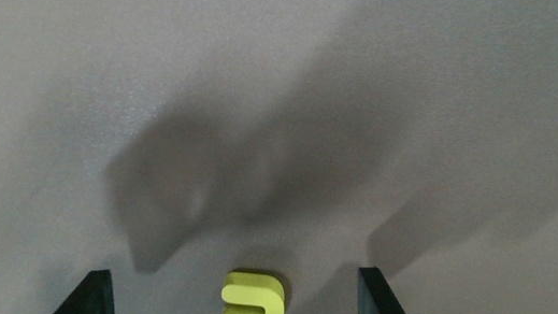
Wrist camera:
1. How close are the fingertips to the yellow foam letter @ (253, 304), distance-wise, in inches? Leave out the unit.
0.5
